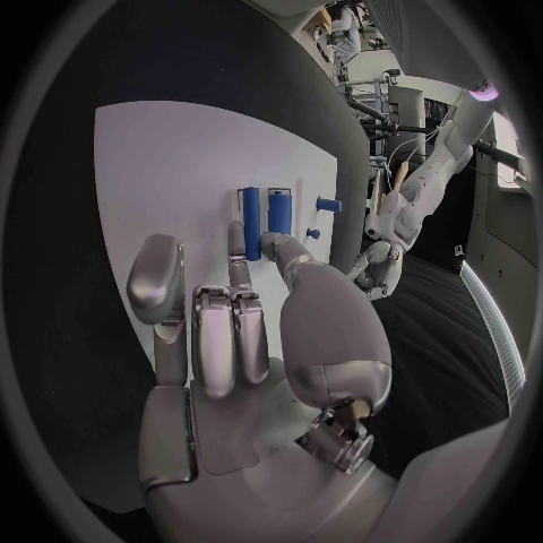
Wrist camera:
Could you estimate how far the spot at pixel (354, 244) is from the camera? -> Around 558mm.
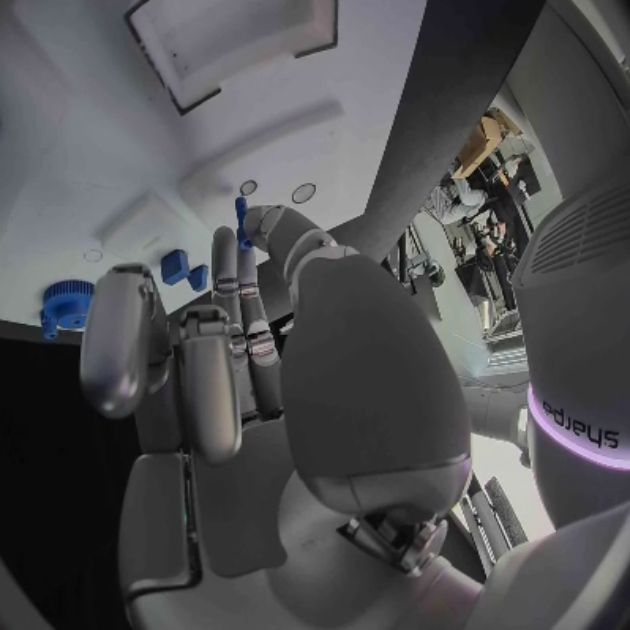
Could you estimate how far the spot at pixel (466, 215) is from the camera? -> Around 2110mm.
